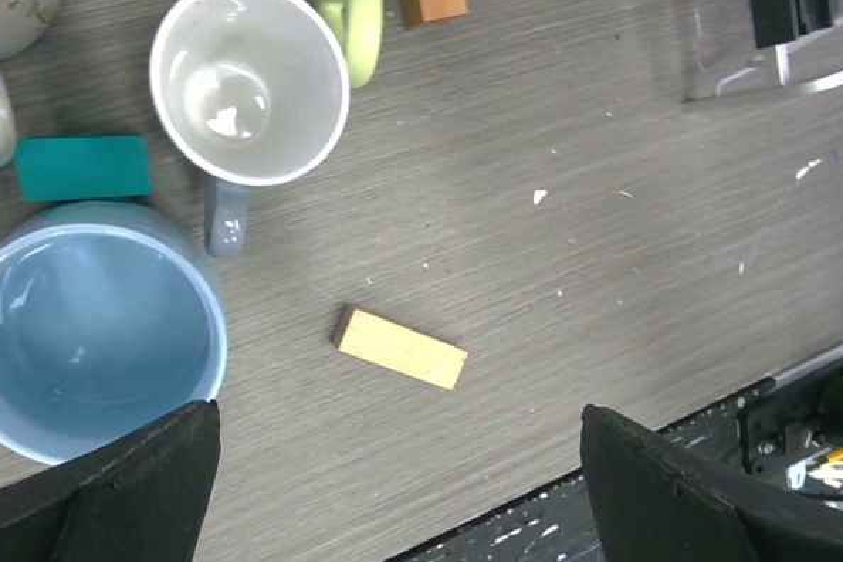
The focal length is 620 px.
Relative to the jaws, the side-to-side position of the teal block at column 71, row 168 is 5.4 inches to the left.
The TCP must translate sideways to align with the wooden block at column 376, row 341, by 0.6 inches to the left.
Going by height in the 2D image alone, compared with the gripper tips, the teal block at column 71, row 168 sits higher.
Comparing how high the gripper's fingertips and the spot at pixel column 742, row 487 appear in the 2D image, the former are higher.
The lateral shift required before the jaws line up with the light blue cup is 5.9 inches to the left.
